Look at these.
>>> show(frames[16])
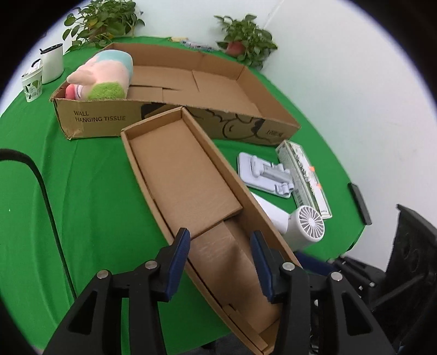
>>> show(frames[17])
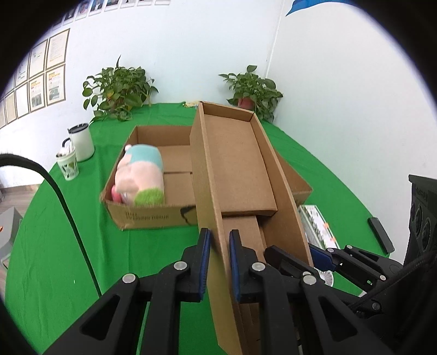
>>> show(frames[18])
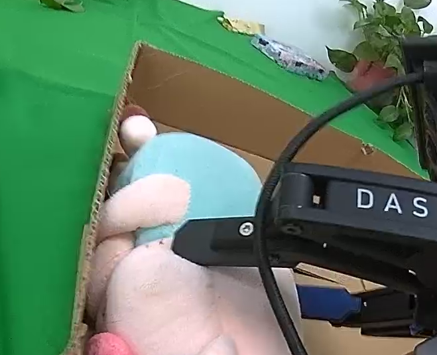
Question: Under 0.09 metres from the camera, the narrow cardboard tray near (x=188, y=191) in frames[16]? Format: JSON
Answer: {"estimate": false}

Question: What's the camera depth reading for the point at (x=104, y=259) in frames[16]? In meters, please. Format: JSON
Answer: {"estimate_m": 0.13}

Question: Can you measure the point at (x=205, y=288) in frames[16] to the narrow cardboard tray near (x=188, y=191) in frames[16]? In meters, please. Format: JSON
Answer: {"estimate_m": 0.08}

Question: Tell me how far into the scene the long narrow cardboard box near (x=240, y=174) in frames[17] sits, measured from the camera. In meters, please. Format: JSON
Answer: {"estimate_m": 0.18}

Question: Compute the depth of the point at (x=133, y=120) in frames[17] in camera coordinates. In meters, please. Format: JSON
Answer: {"estimate_m": 0.72}

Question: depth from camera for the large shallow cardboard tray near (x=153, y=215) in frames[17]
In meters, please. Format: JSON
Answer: {"estimate_m": 0.26}

